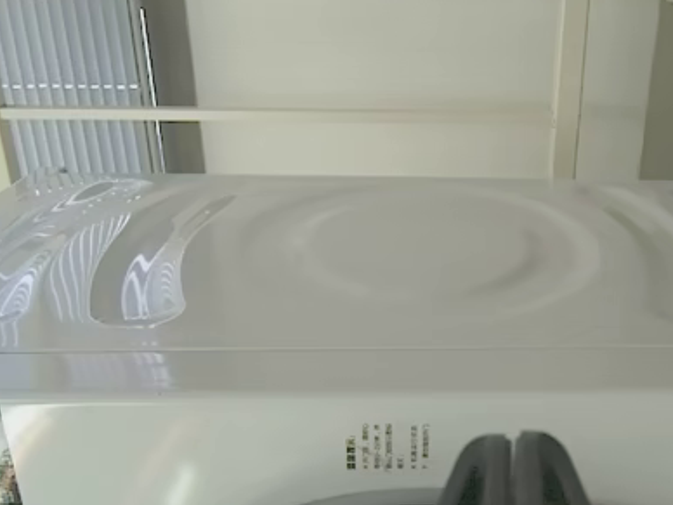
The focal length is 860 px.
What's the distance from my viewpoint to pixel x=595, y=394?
About 42.4 cm.
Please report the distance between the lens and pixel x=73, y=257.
Close to 59.0 cm.
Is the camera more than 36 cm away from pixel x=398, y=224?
yes
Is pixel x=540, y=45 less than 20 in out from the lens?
no
